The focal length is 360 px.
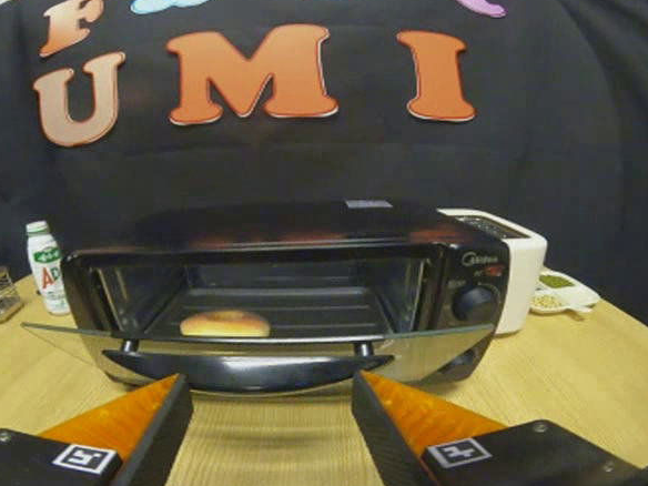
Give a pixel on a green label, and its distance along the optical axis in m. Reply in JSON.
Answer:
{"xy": [47, 256], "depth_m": 0.504}

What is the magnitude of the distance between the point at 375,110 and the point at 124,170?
0.615 metres

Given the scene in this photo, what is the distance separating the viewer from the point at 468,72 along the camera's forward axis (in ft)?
2.336

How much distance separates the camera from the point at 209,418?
284 mm

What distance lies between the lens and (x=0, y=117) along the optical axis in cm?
70.1

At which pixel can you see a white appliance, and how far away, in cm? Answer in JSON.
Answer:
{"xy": [516, 269], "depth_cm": 38.5}

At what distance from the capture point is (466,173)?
31.04 inches

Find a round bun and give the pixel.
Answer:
(225, 323)

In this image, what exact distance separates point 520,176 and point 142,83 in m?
0.945

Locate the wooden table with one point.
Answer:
[583, 374]

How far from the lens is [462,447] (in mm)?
76

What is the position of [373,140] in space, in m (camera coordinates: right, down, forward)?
(0.113, -0.257, 0.766)

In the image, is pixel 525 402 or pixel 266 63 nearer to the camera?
pixel 525 402

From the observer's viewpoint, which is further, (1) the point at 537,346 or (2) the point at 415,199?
(2) the point at 415,199

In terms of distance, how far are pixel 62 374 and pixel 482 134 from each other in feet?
3.102

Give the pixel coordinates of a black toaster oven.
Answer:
(282, 284)

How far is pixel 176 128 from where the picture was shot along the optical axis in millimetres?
751

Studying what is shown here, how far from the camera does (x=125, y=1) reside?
2.061 feet

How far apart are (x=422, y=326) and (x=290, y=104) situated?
64.2cm

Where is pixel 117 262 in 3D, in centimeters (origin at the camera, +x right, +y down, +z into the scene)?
(-16.5, 1.7, 25.7)

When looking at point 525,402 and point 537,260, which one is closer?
point 525,402

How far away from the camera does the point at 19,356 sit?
0.367 meters
